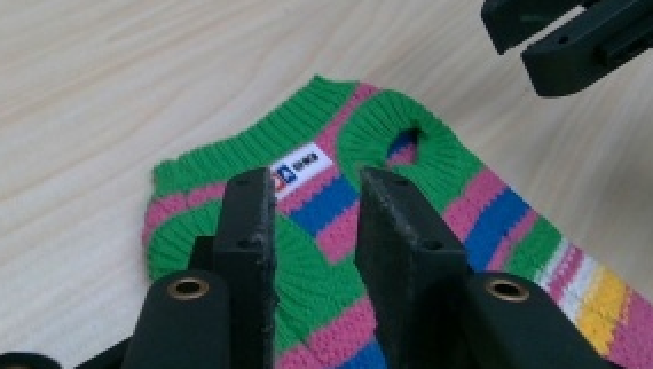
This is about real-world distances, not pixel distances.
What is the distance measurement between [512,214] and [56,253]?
195 millimetres

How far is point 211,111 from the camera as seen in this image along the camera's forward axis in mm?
235

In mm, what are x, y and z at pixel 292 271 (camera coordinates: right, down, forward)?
(-13, 33, 187)

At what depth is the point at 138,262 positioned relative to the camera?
18.2 cm

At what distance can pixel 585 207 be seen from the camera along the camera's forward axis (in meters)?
0.267

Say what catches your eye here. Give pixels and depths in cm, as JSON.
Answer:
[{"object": "white label", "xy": [301, 168], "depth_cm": 22.0}]

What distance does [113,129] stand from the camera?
21.3 centimetres

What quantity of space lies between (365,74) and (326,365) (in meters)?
0.167

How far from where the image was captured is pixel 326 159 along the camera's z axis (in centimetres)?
22.7

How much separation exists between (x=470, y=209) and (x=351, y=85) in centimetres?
8.5

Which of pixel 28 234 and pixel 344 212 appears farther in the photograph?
pixel 344 212

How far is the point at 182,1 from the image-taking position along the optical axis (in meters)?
0.277

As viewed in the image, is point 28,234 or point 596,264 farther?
point 596,264

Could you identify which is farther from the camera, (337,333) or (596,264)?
(596,264)

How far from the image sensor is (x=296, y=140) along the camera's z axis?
0.229 m

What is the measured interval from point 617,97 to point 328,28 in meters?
0.190

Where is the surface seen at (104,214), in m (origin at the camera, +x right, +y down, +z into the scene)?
(-0.088, 0.012, 0.189)

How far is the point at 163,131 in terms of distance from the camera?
220 millimetres
